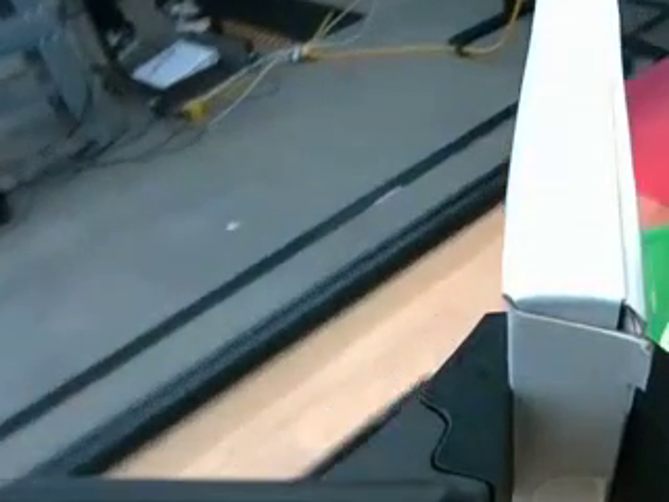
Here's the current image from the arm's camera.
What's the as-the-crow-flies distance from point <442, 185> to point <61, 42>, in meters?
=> I get 1.805 m.
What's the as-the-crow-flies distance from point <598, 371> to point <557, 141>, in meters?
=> I get 0.028 m.
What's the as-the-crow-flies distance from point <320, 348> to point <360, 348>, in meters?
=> I get 0.026 m.
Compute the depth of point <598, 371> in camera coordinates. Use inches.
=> 2.7 in, roughly.
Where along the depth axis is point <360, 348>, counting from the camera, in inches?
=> That's 16.9 in.
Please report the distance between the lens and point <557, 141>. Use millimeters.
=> 78 mm, roughly.
